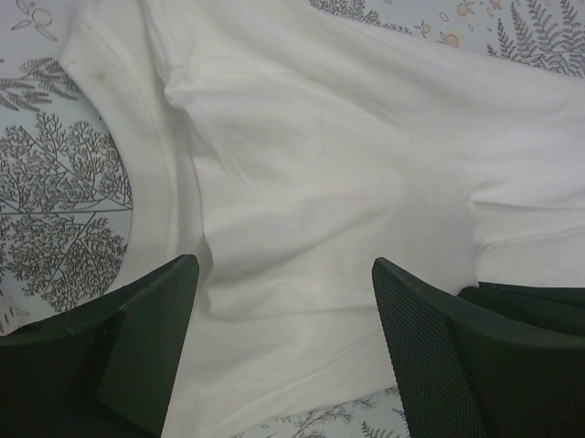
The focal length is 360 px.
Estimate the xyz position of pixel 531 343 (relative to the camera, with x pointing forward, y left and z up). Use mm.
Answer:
(61, -43, -21)

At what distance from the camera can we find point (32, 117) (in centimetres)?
18.1

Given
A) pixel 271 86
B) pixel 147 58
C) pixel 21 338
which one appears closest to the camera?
pixel 21 338

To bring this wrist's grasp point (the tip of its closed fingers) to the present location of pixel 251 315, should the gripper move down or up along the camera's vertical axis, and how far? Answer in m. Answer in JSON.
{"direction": "down", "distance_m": 0.044}

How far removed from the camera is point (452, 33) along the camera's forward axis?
25.8 cm

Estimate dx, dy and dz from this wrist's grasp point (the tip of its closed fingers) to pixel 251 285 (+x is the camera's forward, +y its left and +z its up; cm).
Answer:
(8.6, 2.1, -2.3)

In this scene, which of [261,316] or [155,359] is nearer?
[155,359]

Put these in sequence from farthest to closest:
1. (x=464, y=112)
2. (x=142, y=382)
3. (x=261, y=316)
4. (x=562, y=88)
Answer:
(x=562, y=88) > (x=464, y=112) > (x=261, y=316) > (x=142, y=382)

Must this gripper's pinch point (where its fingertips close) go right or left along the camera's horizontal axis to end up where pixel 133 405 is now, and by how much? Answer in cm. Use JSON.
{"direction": "left", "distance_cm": 3.7}

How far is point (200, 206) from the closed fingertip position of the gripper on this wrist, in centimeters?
8.8

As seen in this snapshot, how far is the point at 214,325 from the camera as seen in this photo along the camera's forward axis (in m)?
0.231

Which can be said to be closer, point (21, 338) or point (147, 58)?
point (21, 338)

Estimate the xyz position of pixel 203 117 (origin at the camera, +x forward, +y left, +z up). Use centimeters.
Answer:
(20.9, 4.8, 6.1)

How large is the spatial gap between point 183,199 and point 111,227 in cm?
4.2

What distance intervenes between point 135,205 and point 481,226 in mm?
265

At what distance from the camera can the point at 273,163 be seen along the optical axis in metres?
0.228

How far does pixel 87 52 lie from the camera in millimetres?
184

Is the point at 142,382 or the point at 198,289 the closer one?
the point at 142,382

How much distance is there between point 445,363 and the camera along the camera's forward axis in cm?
8.1

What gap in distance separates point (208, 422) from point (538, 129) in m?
0.348

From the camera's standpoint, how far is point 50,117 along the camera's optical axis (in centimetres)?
18.4

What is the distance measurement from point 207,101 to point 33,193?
0.106 m

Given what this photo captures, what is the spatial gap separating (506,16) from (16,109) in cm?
33.5

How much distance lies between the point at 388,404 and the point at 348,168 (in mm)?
197

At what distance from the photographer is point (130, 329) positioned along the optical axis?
3.46 inches

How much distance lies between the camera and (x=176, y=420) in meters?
0.232

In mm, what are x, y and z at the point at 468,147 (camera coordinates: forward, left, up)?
(278, -143, 59)
